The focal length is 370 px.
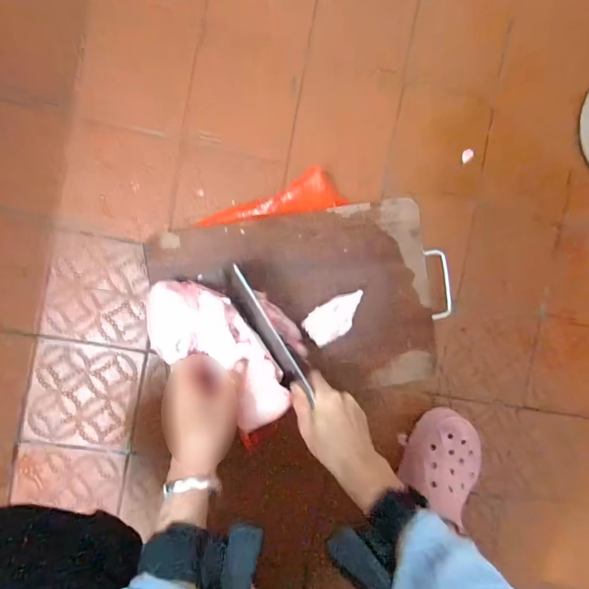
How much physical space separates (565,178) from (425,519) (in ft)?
1.848

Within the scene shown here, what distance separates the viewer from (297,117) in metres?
0.507

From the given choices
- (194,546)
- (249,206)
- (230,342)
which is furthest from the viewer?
(249,206)

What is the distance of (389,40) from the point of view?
0.536 metres

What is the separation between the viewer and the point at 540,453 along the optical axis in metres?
0.585

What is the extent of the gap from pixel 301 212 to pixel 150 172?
0.691 ft

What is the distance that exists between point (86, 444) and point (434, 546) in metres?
0.446

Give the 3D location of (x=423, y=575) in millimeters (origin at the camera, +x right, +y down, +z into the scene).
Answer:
(106, 232, 301)

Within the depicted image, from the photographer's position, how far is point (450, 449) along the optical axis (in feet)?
1.689

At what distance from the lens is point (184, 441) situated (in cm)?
34.2

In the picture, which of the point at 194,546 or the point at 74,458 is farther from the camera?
the point at 74,458

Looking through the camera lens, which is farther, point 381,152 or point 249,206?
point 381,152

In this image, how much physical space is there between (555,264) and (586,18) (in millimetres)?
373

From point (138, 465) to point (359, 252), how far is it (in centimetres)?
42.7

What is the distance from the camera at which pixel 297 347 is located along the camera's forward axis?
1.512 ft

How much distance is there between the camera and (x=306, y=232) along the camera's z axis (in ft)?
1.619

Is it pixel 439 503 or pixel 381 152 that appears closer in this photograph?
pixel 439 503

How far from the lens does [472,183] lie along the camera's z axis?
0.550m

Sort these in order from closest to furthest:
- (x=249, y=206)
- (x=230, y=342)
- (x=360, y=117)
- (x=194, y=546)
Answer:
(x=194, y=546)
(x=230, y=342)
(x=249, y=206)
(x=360, y=117)

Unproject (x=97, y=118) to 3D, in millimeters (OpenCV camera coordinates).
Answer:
(-256, -230, 476)

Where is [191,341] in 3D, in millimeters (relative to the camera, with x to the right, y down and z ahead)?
(-124, 56, 439)

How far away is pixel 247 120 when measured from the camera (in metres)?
0.504

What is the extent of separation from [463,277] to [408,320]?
4.94 inches
